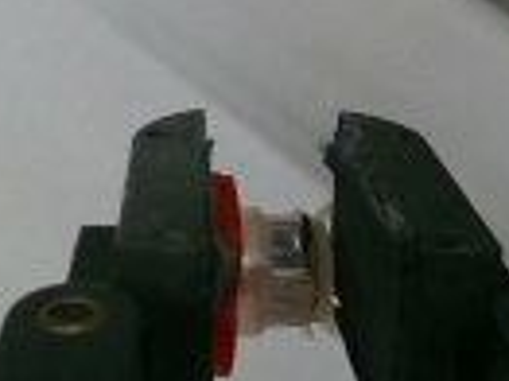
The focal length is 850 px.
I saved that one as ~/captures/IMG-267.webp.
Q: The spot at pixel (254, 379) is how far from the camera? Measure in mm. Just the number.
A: 213
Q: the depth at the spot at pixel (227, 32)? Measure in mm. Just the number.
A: 235
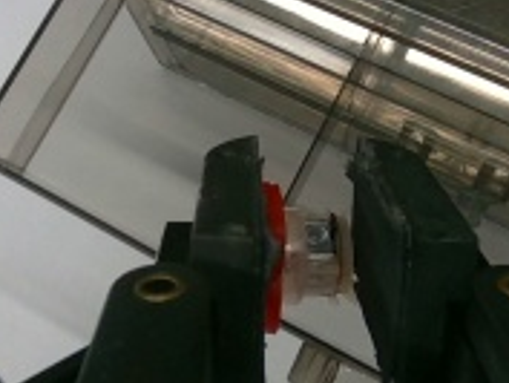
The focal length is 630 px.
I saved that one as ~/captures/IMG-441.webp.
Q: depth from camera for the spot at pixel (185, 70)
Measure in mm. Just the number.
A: 241
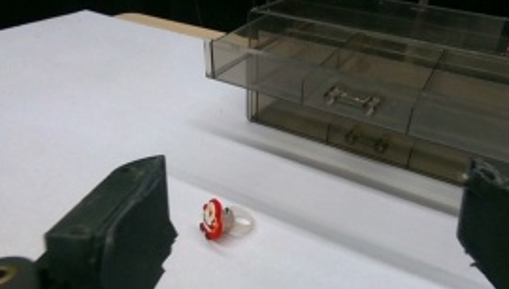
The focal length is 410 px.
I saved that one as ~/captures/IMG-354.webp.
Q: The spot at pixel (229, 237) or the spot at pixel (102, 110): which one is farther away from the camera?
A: spot at pixel (102, 110)
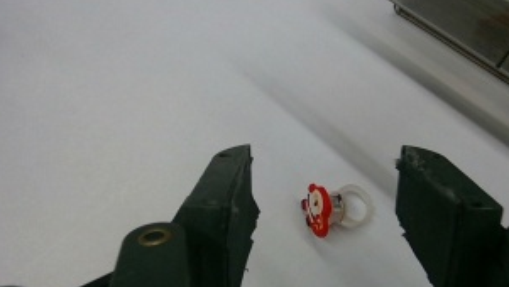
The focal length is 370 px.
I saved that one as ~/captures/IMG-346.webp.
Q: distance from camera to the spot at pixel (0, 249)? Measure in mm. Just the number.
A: 193
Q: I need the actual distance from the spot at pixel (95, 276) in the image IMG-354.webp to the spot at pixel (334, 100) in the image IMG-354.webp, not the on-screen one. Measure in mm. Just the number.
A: 212
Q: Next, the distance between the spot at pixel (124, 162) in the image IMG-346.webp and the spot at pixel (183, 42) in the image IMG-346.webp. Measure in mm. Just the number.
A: 88
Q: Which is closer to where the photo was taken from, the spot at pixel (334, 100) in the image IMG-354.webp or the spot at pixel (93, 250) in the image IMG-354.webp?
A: spot at pixel (93, 250) in the image IMG-354.webp
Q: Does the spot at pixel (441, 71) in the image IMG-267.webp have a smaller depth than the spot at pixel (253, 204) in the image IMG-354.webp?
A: Yep
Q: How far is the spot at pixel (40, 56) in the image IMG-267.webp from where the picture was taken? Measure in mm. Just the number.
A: 237
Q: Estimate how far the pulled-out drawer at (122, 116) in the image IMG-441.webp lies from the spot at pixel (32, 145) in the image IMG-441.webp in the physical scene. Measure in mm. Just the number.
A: 80
